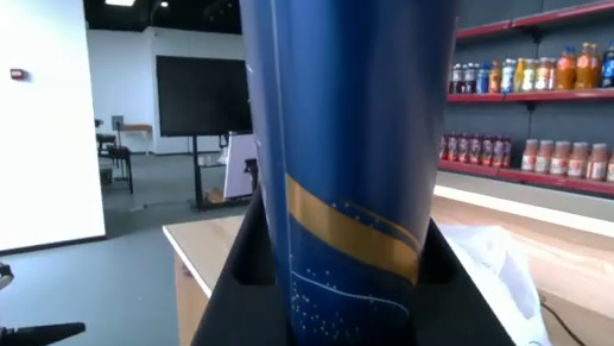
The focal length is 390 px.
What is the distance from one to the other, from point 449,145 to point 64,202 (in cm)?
368.3

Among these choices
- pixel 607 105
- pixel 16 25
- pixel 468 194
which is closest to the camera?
pixel 468 194

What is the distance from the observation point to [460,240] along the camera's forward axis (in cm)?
48.6

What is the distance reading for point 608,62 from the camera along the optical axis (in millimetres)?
1814

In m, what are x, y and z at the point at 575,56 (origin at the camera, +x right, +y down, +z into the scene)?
(1.323, -0.573, 1.942)

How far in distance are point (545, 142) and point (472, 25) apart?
94.1 centimetres

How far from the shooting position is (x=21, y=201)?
12.289 feet

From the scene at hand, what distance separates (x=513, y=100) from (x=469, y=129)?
1.440 feet

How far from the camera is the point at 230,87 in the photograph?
4362 mm

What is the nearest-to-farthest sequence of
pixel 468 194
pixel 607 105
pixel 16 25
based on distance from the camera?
1. pixel 468 194
2. pixel 607 105
3. pixel 16 25

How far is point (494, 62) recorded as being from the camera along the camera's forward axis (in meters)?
2.22

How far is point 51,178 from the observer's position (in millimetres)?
3840

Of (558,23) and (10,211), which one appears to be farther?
(10,211)

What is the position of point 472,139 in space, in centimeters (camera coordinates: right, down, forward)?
(100.1, -19.8, 237.9)

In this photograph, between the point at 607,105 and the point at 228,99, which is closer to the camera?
the point at 607,105

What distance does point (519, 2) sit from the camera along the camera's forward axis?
89.77 inches

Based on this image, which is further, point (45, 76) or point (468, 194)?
point (45, 76)

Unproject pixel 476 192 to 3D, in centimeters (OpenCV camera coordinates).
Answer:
(31.2, 3.6, 71.9)

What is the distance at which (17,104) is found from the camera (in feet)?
12.02

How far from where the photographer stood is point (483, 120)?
2.49 meters

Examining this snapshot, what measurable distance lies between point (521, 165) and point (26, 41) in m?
4.28

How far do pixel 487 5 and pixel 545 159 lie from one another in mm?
1062

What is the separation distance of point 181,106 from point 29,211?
181.1cm
